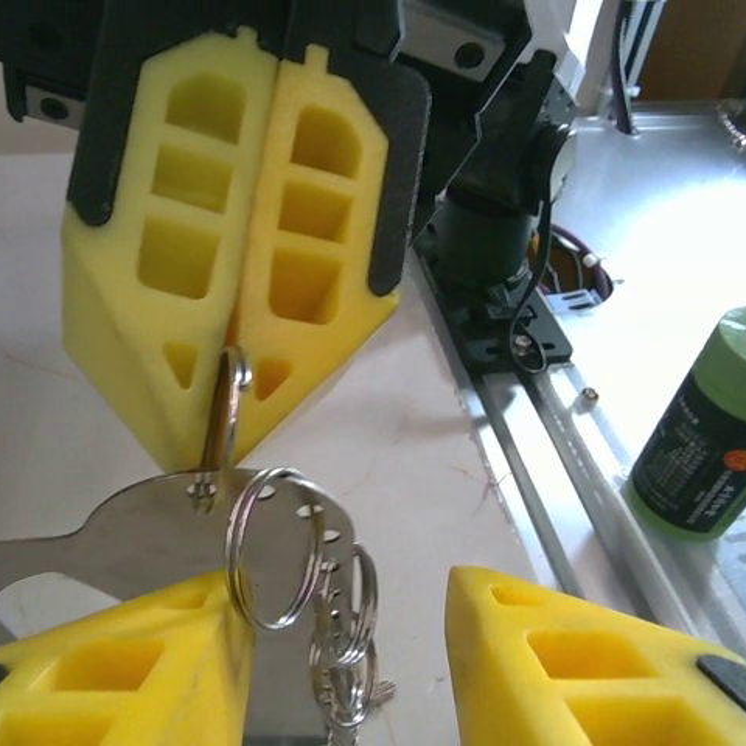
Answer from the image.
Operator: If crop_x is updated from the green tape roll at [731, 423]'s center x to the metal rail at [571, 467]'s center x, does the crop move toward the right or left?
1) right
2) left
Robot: 2
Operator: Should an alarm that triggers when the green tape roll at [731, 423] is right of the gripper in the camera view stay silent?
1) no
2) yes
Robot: 1
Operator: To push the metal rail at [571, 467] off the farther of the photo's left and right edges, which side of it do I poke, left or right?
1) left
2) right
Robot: 2
